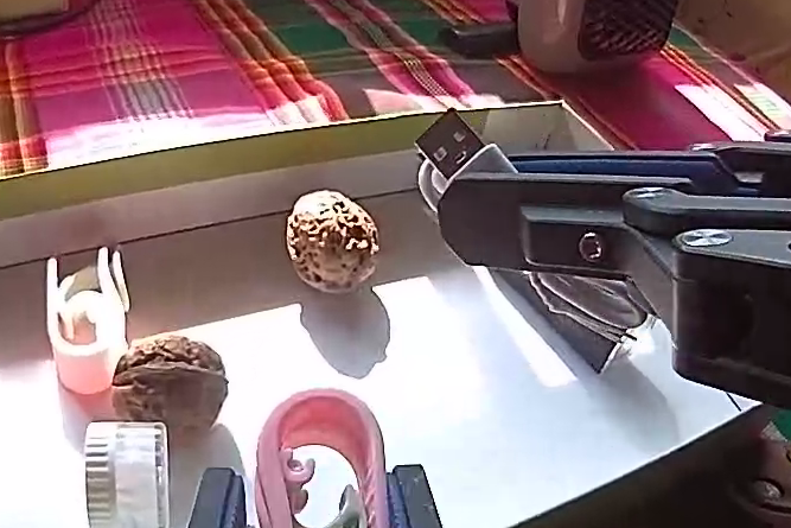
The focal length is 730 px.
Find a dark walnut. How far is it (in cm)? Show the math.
Pixel: (167, 379)
Edge pixels: (115, 368), (226, 395)
Size in the image = √((226 − 115)² + (395 − 368)²) = 114 px
True size ≈ 2.9 cm
Distance = focal length × true size / size in the image = 730 × 2.9 / 114 = 18.6 cm
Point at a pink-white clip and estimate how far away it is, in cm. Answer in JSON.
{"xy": [88, 304], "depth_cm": 19.9}
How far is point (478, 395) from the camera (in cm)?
21.4
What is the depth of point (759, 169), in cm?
12.8
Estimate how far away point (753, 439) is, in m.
0.204
